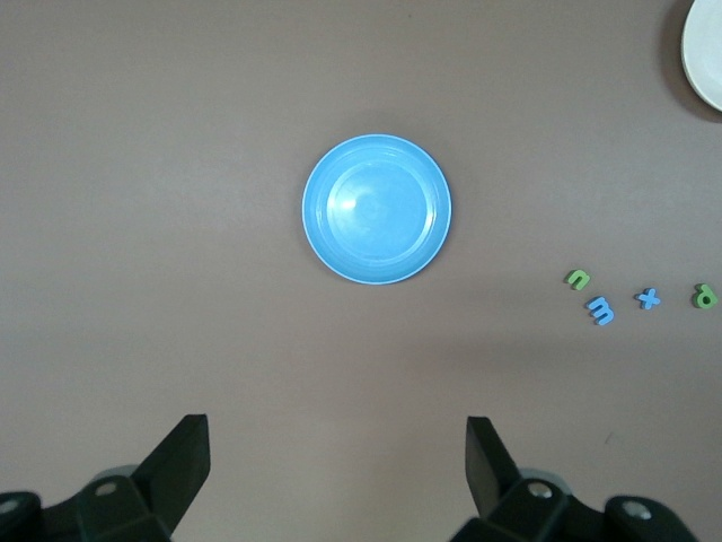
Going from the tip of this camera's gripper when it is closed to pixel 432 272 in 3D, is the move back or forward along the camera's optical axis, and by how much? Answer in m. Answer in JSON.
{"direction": "forward", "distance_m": 0.451}

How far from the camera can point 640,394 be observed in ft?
2.044

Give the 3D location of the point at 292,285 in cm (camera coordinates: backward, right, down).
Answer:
(-62.5, -10.2, 1.3)

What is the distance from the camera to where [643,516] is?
3.64 inches

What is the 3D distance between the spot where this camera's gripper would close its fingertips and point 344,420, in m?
0.503

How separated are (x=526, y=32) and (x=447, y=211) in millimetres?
261

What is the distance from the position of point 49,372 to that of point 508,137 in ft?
2.467

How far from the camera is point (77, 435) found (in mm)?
662

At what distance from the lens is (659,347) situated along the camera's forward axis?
2.019 ft

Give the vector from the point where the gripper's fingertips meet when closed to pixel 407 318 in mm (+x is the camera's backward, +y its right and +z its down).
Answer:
(-460, 72, -1)

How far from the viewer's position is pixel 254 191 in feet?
2.011

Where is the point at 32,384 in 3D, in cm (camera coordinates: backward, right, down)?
(-65.6, -50.3, 16.4)

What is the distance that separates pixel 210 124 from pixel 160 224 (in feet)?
0.516

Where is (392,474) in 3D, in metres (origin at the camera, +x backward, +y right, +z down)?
(-0.650, 0.041, 0.297)

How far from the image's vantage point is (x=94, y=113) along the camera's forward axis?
2.001 feet

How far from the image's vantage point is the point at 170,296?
0.633 metres

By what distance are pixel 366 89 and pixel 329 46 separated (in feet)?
0.247

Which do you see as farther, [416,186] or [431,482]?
[431,482]

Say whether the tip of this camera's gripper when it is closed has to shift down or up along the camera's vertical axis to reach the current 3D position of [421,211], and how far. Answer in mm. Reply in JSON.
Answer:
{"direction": "up", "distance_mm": 150}

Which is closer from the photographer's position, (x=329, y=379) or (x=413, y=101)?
(x=413, y=101)

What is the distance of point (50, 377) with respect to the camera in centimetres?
65.4

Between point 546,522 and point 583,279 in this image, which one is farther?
point 583,279

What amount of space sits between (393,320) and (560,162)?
1.037ft

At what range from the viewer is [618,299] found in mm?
611

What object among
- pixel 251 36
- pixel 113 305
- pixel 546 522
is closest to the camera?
pixel 546 522

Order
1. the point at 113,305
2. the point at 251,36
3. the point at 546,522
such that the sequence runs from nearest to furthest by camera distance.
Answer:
the point at 546,522
the point at 251,36
the point at 113,305

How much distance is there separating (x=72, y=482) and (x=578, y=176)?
876 millimetres
